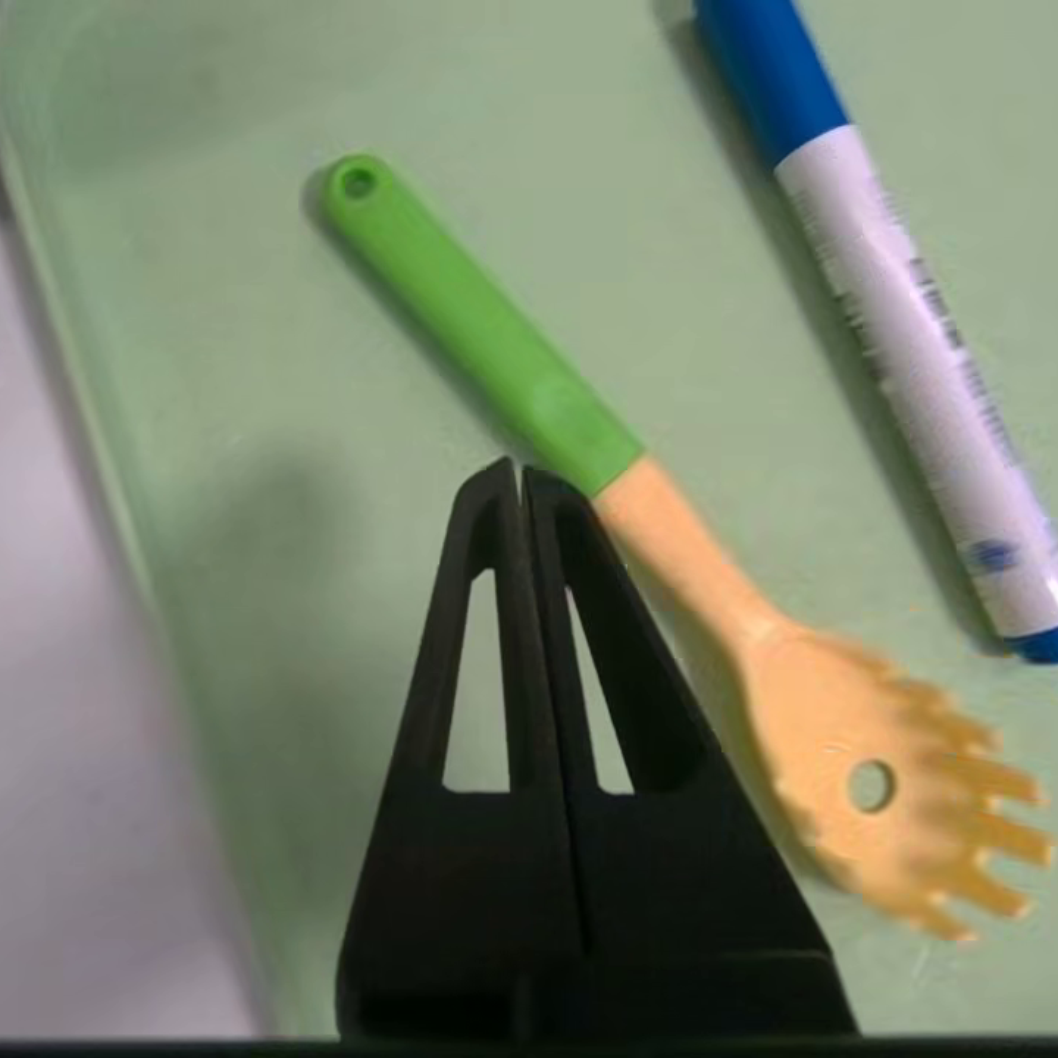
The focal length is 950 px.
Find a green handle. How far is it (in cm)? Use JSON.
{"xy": [547, 401], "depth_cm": 17.5}
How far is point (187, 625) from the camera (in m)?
0.174
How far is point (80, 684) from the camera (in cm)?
17.5
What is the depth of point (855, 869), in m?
0.175
